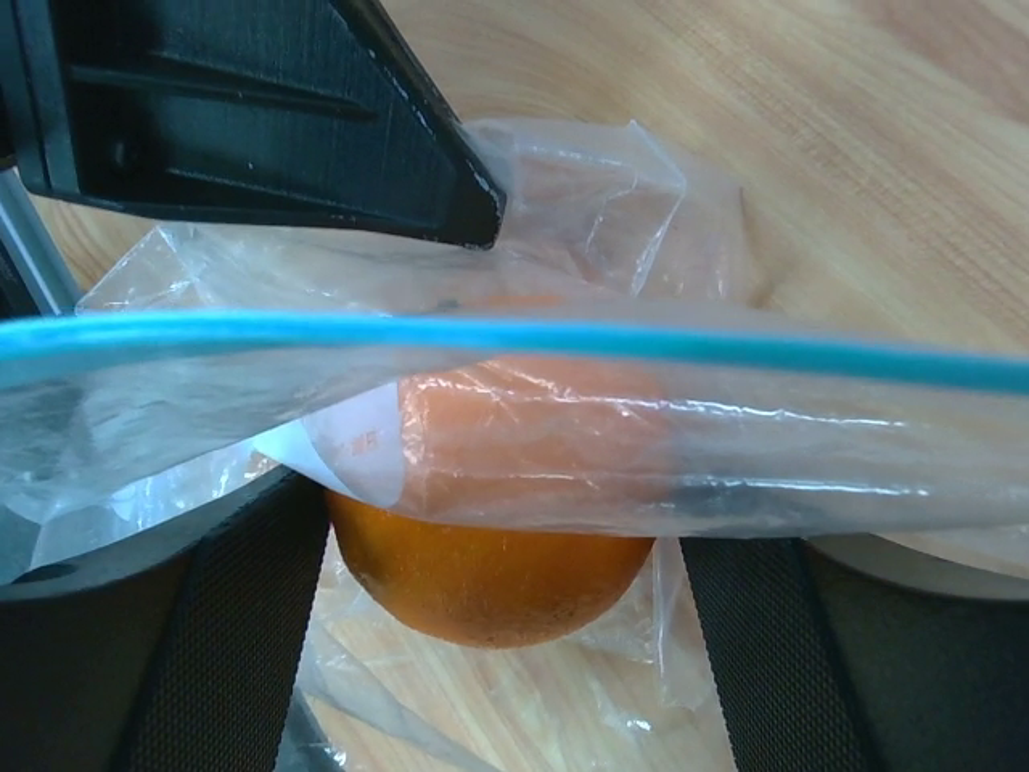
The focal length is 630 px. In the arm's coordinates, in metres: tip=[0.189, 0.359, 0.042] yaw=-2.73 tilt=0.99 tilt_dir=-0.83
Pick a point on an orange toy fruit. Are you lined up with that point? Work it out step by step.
Orange toy fruit: at (484, 570)
Spot straight below the gripper: (503, 468)
Gap right in the picture ≈ 0.016 m (measured in the arm's xy plane; from this camera angle, the point appears left of the landing spot)
Gap up in the picture ≈ -0.014 m
Picture right, in the arm's axes = (cos(yaw), sin(yaw)) = (cos(-2.73), sin(-2.73)) = (-0.916, -0.400)
Picture up, in the arm's axes = (-sin(yaw), cos(yaw)) = (0.400, -0.916)
Move = gap right * picture right + gap up * picture up = 0.016 * (-0.916, -0.400) + (-0.014) * (0.400, -0.916) = (-0.020, 0.006) m
Target = tip + move = (0.189, 0.359) + (-0.020, 0.006) = (0.169, 0.365) m
Length of the move = sqrt((-0.020)^2 + 0.006^2) = 0.021 m
Lined up (within 0.02 m)? 0.021 >= 0.02, so no
